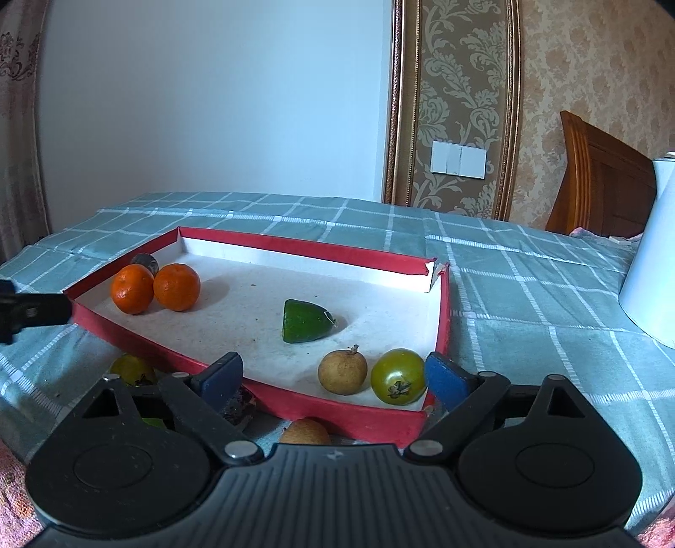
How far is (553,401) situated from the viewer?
72 millimetres

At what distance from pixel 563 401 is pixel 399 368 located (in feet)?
0.350

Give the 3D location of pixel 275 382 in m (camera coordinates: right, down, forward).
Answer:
(-0.039, 0.066, 0.196)

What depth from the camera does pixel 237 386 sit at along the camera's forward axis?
115 mm

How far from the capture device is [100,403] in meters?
0.065

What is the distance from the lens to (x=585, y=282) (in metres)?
0.352

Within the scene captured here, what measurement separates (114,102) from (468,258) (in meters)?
1.076

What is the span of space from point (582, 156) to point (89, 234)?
1.326 metres

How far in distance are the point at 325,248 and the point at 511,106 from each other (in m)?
0.810

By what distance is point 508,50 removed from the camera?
2.054ft

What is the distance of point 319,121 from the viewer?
0.798m

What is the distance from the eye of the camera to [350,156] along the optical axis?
2.779 ft

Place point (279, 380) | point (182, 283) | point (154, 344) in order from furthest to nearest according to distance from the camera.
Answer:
1. point (182, 283)
2. point (279, 380)
3. point (154, 344)

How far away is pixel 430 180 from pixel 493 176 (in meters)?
0.210

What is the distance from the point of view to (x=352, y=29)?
0.675 m

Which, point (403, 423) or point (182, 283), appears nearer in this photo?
point (403, 423)

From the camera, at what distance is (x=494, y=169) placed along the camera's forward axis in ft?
2.613

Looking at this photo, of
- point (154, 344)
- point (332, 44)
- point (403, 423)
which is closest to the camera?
point (403, 423)

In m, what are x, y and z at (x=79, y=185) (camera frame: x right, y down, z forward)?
(-0.892, -0.338, 0.798)

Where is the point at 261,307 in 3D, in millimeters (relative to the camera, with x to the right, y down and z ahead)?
(-63, 22, 270)

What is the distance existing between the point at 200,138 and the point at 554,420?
971 mm

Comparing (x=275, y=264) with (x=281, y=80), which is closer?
(x=275, y=264)

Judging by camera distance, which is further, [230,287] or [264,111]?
[264,111]
